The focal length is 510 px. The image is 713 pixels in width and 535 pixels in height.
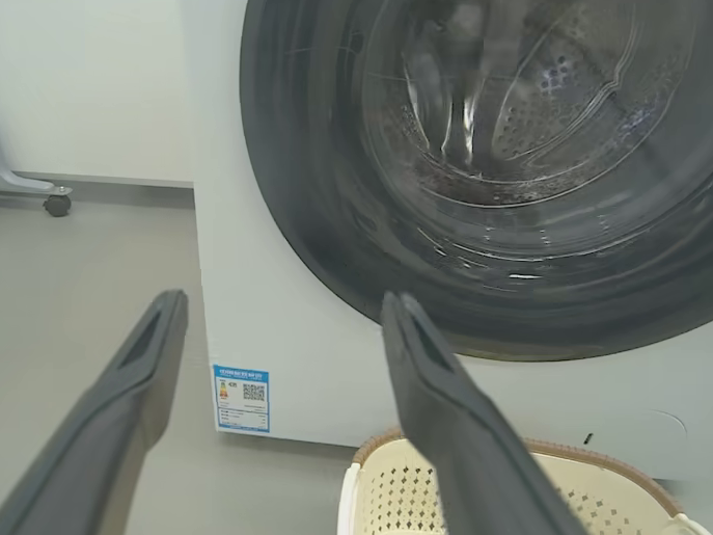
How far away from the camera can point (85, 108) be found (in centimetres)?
104.2

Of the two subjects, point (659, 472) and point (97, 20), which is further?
point (97, 20)

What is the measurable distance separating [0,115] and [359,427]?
3.460ft

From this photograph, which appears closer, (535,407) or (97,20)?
(535,407)

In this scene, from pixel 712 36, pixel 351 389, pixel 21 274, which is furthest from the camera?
pixel 21 274

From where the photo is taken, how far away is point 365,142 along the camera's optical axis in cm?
43.3

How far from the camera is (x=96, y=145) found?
109.2 cm

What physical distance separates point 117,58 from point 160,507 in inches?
34.07

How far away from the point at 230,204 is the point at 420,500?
0.358 meters

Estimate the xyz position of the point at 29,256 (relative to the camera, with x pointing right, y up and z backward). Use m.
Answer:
(-0.657, 0.020, -0.952)

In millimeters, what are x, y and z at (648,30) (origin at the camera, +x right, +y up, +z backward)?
(225, 184, -413)

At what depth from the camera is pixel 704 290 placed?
451 mm

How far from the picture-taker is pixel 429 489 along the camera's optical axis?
0.552m

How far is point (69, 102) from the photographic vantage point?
1032mm

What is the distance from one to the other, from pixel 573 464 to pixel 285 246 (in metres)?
0.338

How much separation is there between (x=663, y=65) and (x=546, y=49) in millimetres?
91

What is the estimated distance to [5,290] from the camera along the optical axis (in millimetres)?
856

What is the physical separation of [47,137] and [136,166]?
0.214 metres

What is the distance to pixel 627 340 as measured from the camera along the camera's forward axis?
47.9 cm

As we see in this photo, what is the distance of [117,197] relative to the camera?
1.192 meters

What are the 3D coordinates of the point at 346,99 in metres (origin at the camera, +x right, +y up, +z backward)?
(-0.008, 0.135, -0.406)

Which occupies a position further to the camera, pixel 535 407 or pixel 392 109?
pixel 535 407

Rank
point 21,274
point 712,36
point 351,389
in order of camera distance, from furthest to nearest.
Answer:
point 21,274, point 351,389, point 712,36
